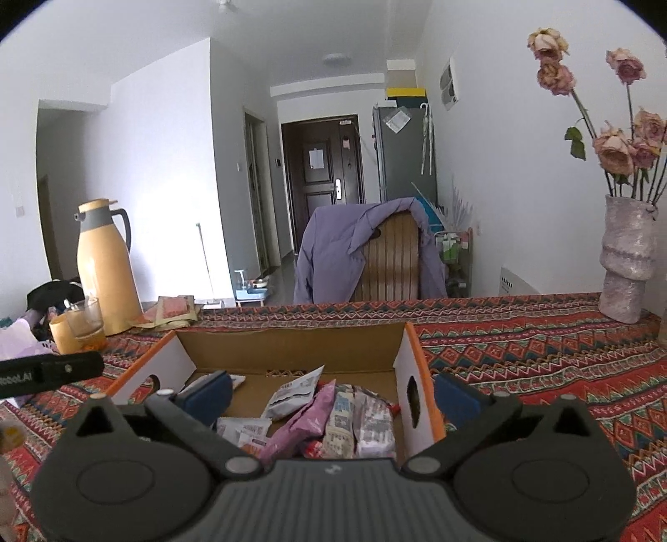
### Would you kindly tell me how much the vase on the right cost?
I can't tell from the photo.

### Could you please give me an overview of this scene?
The photo shows a white-walled home interior, with a table covered by a red patterned cloth in the foreground. An open box of packets sits on the table, along with a tall yellowish jug and a vase of pink flowers. Behind the table are a chair with a purple garment draped over it, a grey refrigerator and a dark door.

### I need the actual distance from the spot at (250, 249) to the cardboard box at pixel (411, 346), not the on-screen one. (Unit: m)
3.22 m.

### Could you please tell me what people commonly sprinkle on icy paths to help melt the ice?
Salt.

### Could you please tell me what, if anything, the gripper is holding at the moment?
The gripper doesn't appear to be holding anything.

